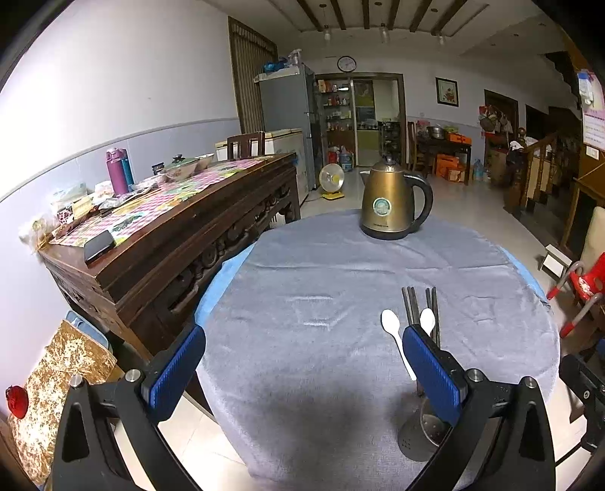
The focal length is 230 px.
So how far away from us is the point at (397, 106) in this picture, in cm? I'd estimate 368.9 centimeters.
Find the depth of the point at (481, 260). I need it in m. Somewhere near 0.505 meters.
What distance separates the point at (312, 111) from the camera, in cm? About 271.6 centimeters from the camera.
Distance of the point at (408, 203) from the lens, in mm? I'd say 598 millimeters.
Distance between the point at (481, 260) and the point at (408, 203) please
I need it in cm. Around 27.2 centimeters, point to point.
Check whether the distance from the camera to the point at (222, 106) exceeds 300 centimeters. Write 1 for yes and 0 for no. 0
